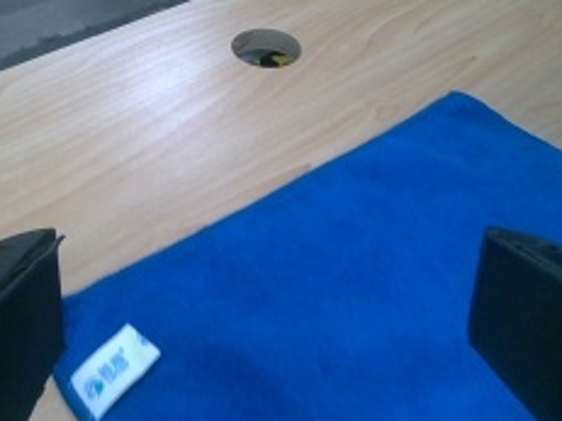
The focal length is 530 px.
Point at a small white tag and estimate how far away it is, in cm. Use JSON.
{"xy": [113, 366], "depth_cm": 21.6}
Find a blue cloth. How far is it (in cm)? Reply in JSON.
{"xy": [317, 405], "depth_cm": 20.9}
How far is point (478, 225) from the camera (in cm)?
27.3
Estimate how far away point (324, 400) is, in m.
0.210
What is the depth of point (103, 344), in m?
0.224
